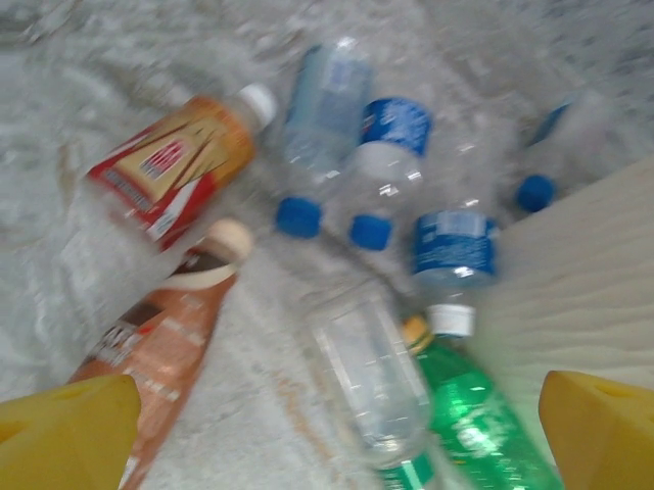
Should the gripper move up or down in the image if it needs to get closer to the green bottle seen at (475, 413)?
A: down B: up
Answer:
A
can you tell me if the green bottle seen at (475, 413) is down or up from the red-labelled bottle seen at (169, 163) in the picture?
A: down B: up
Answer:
A
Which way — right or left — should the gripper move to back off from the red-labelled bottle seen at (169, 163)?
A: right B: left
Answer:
A
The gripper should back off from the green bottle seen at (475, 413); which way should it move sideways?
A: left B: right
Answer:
A
